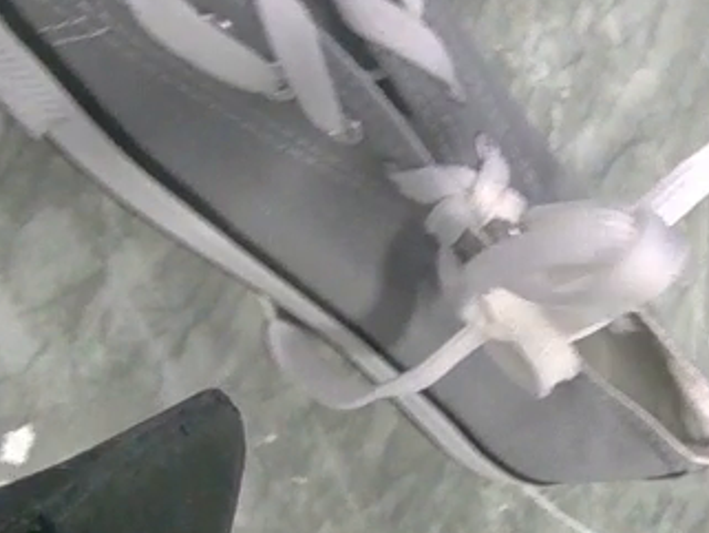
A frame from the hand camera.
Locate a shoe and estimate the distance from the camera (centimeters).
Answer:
<327, 186>, 21.3 cm
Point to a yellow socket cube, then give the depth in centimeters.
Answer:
I'd need a view that shows the yellow socket cube, and this one doesn't.
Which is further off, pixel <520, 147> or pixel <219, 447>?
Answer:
My answer is pixel <520, 147>.
